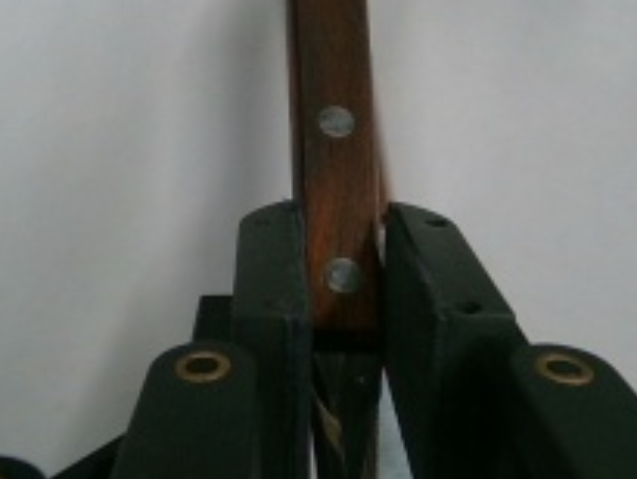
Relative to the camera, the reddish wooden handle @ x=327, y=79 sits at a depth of 3.9 inches.
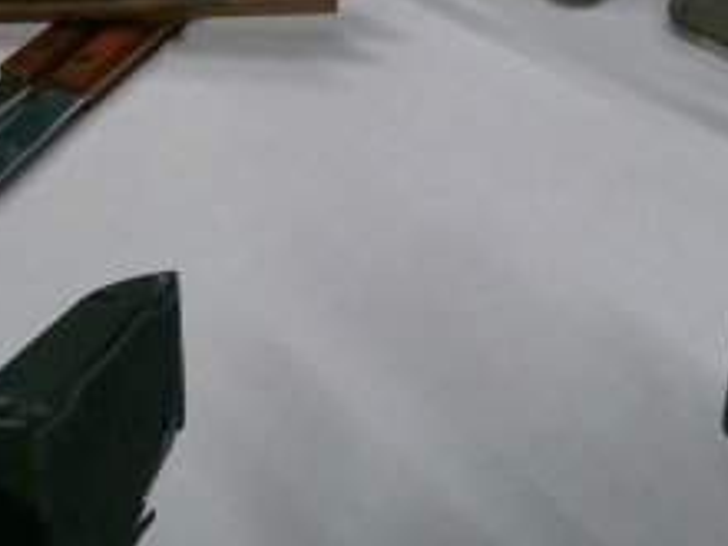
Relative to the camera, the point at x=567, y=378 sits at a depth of 5.7 inches.
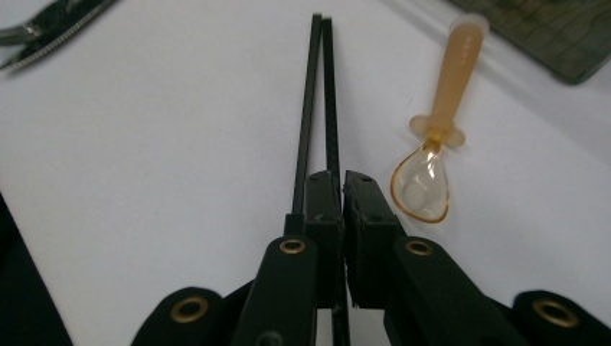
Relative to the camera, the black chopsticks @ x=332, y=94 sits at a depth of 6.8 inches.
